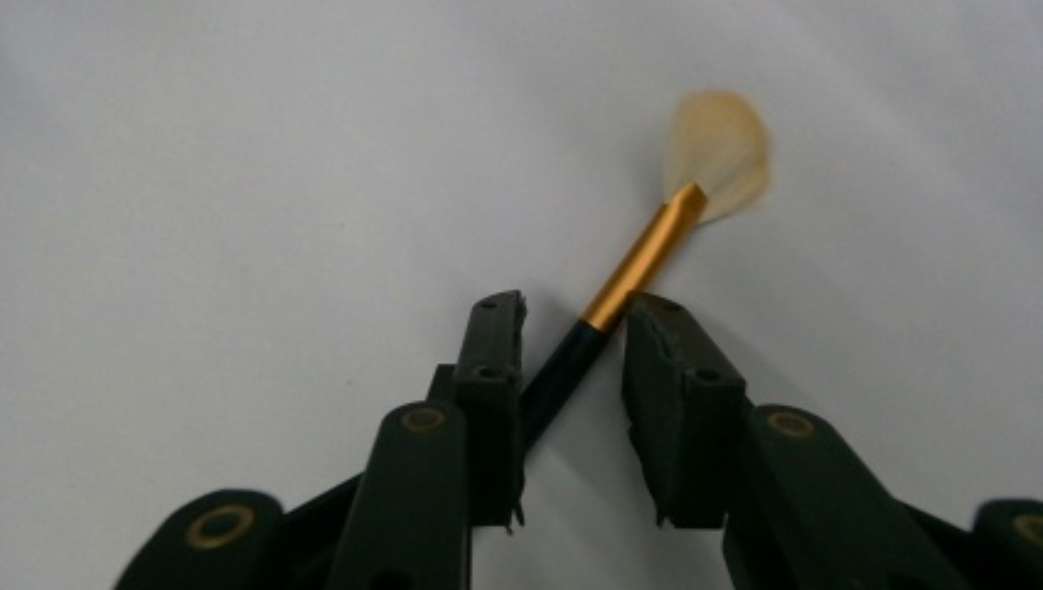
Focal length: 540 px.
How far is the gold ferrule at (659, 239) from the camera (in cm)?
11.1
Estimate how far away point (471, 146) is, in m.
0.120
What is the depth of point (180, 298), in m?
0.122
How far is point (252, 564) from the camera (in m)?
0.050
